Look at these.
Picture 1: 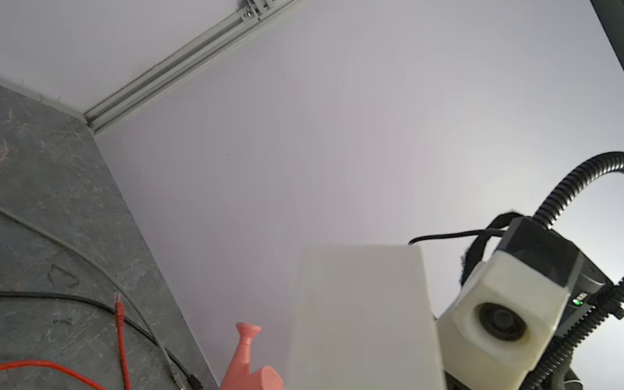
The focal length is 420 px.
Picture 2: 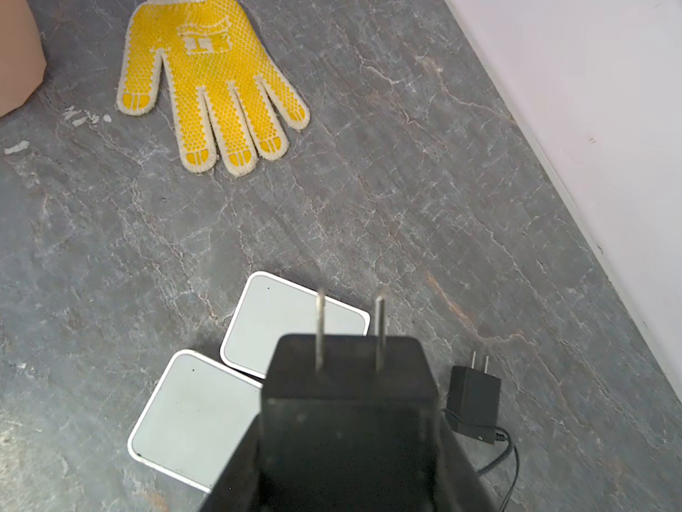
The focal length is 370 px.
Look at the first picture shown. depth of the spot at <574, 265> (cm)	15.3
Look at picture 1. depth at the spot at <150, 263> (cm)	78.3
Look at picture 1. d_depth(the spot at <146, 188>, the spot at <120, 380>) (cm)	33.9
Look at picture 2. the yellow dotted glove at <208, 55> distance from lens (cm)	34.8
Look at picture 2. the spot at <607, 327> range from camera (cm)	39.5
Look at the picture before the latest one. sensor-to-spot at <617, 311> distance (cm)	22.7
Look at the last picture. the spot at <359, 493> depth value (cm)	7.5
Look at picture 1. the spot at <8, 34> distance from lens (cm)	66.6
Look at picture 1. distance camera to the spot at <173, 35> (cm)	85.4
